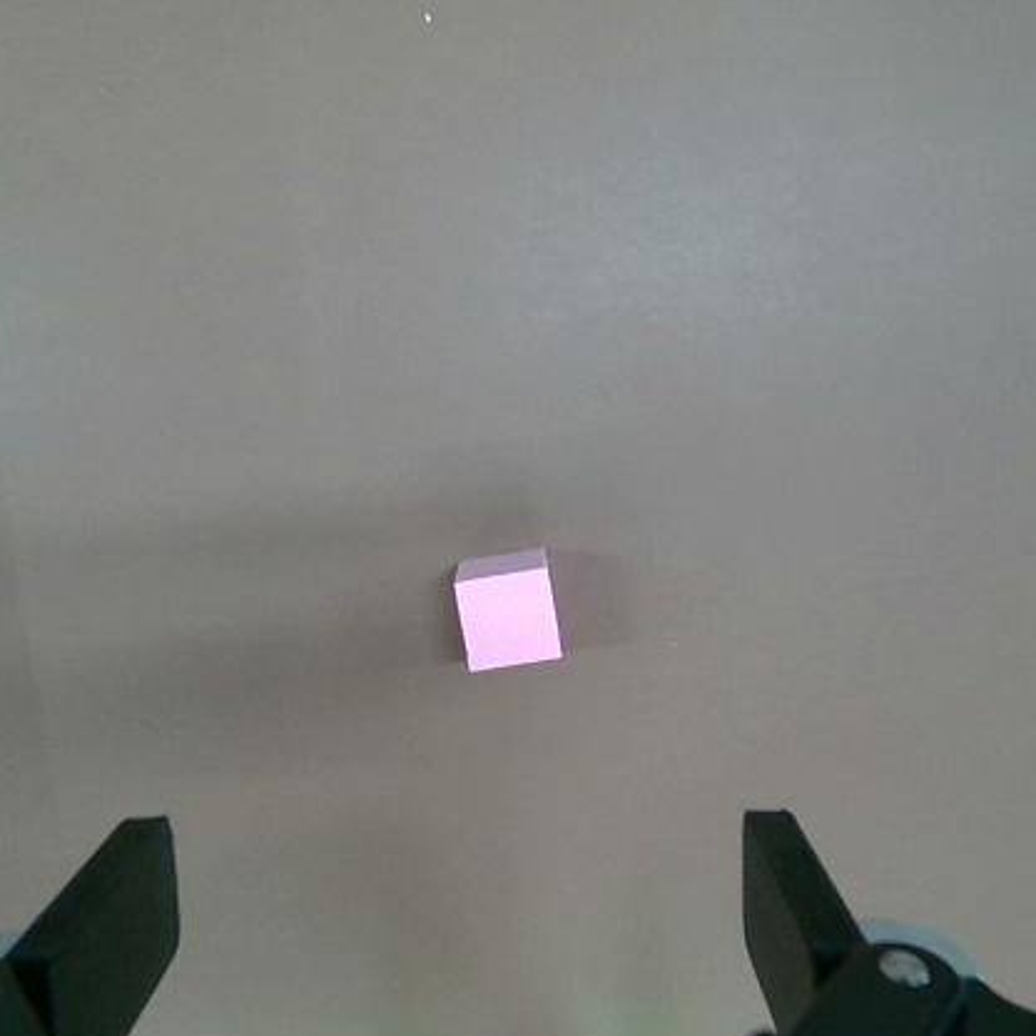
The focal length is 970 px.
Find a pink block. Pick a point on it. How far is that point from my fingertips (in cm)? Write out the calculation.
Where the fingertips would meet: pixel (460, 830), depth ≈ 16.4 cm
Pink block: pixel (504, 588), depth ≈ 60.9 cm
Ahead = object depth - fingertip depth = 60.9 - 16.4 = 44.5 cm
Right of the fingertips ≈ -0.2 cm
Down from the fingertips ≈ 0.9 cm
Total distance = √(ahead² + right² + down²) = √(44.5² + (-0.2)² + 0.9²) = 44.5 cm
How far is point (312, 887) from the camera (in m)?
0.70
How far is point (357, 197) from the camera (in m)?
0.64
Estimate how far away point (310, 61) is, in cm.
62.6
